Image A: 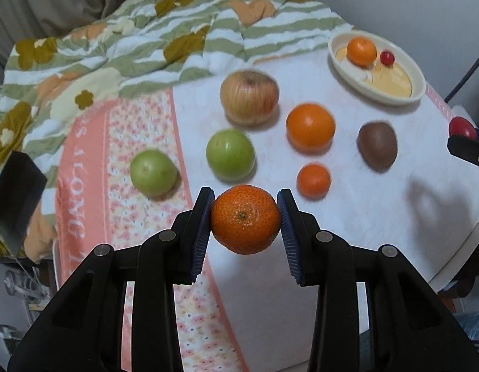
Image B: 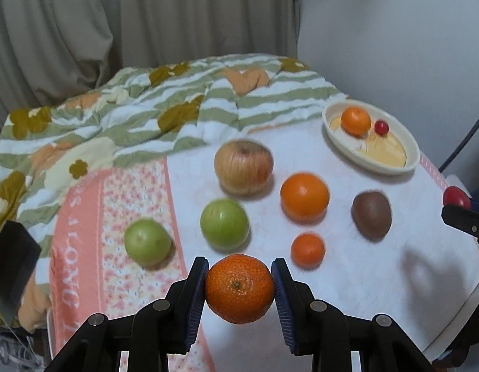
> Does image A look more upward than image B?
No
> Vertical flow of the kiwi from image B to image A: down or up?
Up
